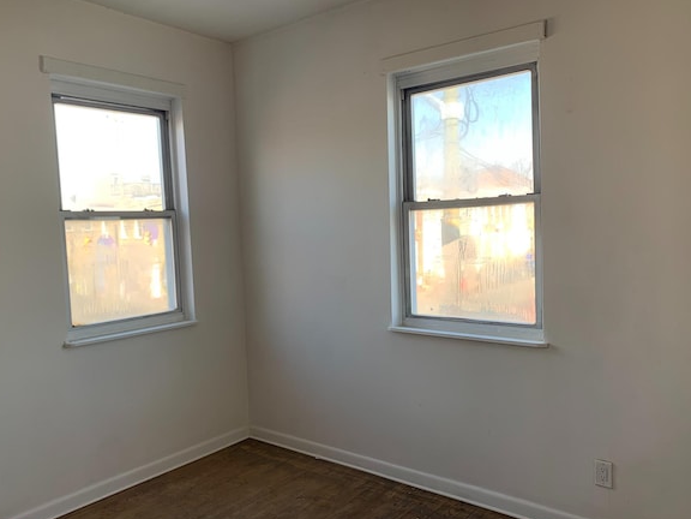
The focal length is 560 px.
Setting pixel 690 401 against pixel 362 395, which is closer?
pixel 690 401

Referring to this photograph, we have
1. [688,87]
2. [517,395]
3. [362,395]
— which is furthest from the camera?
[362,395]

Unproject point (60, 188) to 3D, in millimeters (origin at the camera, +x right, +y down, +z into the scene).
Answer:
(-1566, -392, 3026)

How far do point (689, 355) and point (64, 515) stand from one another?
3.15 meters

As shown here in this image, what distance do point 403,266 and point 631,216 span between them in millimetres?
1247

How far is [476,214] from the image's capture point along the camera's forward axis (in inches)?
116

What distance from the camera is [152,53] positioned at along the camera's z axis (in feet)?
11.2

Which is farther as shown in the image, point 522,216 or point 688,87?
point 522,216

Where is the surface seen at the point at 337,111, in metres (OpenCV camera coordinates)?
(-0.05, -0.90, 3.39)

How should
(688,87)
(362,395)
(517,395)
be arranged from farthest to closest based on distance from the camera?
(362,395), (517,395), (688,87)

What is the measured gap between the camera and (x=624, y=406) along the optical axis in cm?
250

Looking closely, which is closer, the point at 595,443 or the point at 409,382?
the point at 595,443

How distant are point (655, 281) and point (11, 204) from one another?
10.0 ft

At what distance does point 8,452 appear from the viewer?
109 inches

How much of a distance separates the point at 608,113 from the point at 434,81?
95cm

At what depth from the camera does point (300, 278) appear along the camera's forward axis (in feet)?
12.0

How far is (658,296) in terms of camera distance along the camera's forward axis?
7.86 feet

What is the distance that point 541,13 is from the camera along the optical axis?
2.62 m

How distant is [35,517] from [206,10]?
2.94 meters

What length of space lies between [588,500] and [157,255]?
110 inches

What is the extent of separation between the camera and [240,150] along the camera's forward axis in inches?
154

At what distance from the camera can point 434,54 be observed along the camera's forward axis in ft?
9.69

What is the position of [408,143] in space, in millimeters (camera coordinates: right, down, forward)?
(363, -668, 3221)
